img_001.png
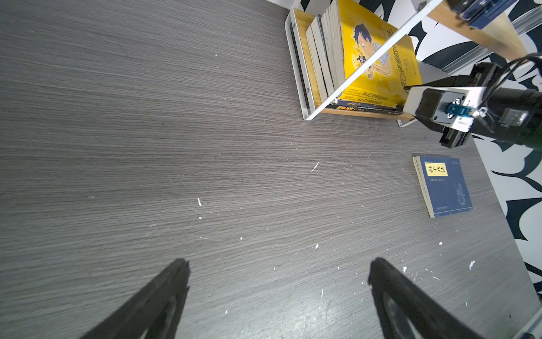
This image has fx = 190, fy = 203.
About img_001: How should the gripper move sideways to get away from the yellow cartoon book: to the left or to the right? Left.
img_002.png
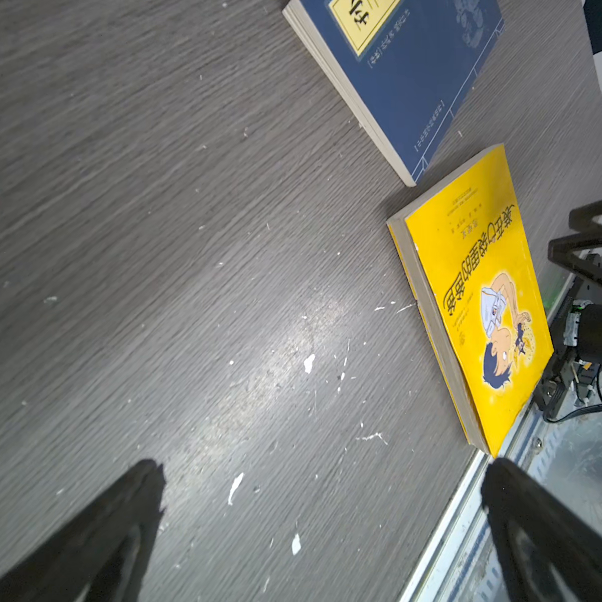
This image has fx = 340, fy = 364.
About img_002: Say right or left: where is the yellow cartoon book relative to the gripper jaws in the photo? Right.
